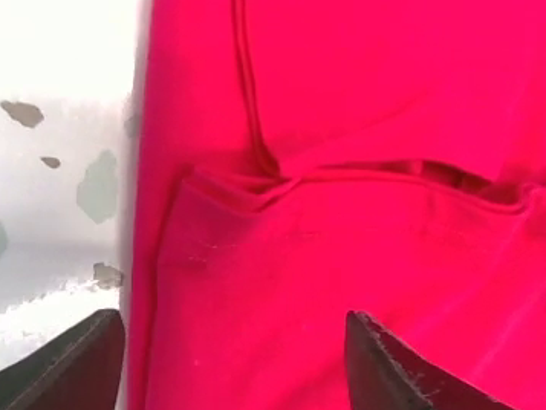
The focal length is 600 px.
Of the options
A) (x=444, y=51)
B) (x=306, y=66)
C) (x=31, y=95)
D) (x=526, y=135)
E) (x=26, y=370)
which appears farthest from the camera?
(x=526, y=135)

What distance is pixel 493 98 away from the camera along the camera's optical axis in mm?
246

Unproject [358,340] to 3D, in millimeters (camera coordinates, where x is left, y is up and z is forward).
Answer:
(-18, -29, 126)

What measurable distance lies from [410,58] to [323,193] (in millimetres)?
60

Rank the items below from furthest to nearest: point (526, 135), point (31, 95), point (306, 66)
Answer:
point (526, 135) > point (306, 66) > point (31, 95)

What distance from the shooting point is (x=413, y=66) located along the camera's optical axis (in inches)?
8.81

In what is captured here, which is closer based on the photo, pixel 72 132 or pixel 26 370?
pixel 26 370

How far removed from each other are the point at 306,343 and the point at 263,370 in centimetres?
2.0

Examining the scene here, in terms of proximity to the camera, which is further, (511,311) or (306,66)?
(511,311)

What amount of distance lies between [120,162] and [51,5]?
0.159ft

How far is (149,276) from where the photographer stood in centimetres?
19.3

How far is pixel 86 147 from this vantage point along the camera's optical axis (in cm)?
17.8

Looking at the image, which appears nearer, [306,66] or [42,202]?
[42,202]

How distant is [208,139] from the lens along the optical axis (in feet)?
0.63

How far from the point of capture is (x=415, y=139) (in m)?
0.23

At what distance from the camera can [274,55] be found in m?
0.20

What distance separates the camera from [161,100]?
0.597ft

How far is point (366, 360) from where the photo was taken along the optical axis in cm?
11.7

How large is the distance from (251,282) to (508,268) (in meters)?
0.13

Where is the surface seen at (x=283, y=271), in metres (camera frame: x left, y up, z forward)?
(-0.004, -0.024, 0.218)

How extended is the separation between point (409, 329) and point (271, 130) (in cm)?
11.1

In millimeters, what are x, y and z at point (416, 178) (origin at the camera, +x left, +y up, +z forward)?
(-56, 10, 234)

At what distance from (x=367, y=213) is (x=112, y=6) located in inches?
4.60
